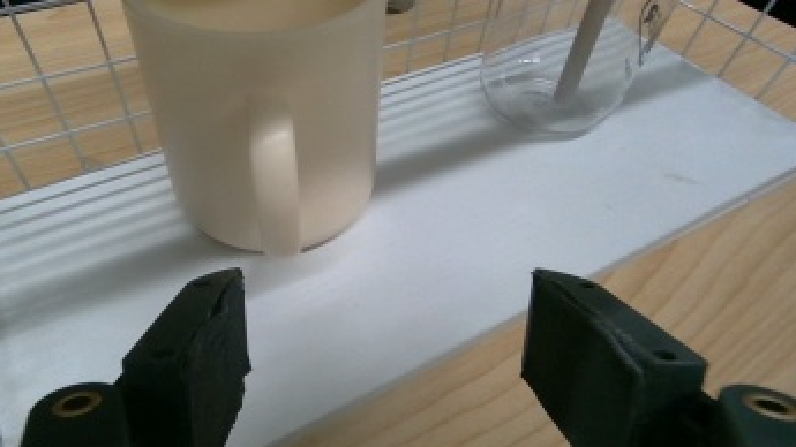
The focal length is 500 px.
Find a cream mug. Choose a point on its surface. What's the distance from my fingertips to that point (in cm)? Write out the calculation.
Where the fingertips would meet: pixel (382, 305), depth ≈ 11.2 cm
Cream mug: pixel (259, 67), depth ≈ 13.5 cm
Ahead = object depth - fingertip depth = 13.5 - 11.2 = 2.3 cm
Right of the fingertips ≈ -3.1 cm
Down from the fingertips ≈ -6.3 cm
Distance = √(ahead² + right² + down²) = √(2.3² + (-3.1)² + (-6.3)²) = 7.4 cm
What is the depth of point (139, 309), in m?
0.183
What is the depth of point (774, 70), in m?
0.326
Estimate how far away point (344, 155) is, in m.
0.171
